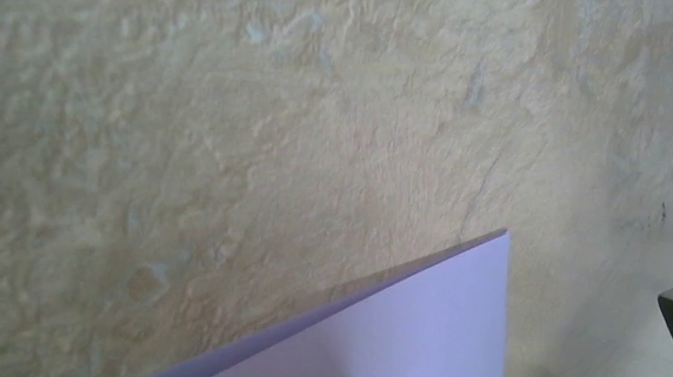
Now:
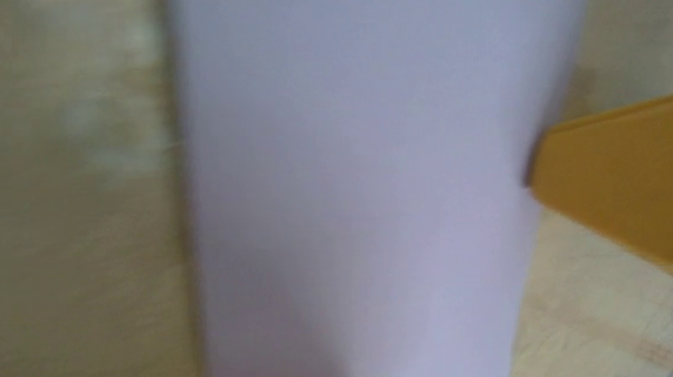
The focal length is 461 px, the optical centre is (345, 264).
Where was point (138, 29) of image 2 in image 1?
out of view
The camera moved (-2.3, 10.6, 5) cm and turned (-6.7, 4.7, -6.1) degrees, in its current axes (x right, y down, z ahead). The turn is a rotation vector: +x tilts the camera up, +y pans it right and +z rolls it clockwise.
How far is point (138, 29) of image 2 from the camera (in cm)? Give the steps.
In image 1: out of view, so can't triangulate
Estimated depth ≈ 4.6 cm
